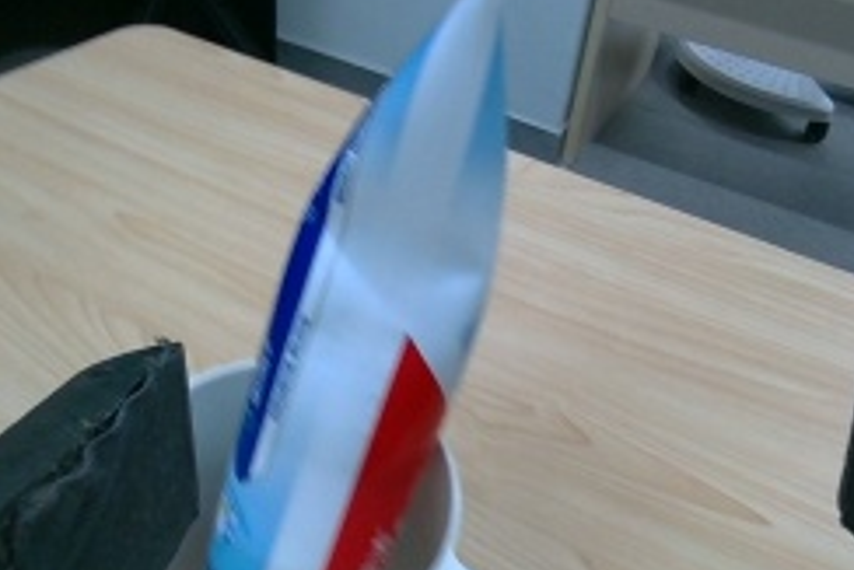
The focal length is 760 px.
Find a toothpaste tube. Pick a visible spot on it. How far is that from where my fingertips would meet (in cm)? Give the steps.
Where the fingertips would meet: at (513, 372), depth ~ 11.2 cm
Toothpaste tube: at (379, 305), depth ~ 14.8 cm
Ahead = object depth - fingertip depth = 14.8 - 11.2 = 3.6 cm
Right of the fingertips ~ -2.3 cm
Down from the fingertips ~ -1.1 cm
Total distance = sqrt(ahead**2 + right**2 + down**2) = sqrt(3.6**2 + (-2.3)**2 + (-1.1)**2) = 4.4 cm
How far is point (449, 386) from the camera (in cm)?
15.9
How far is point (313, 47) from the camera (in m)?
1.753
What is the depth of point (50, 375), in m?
0.295
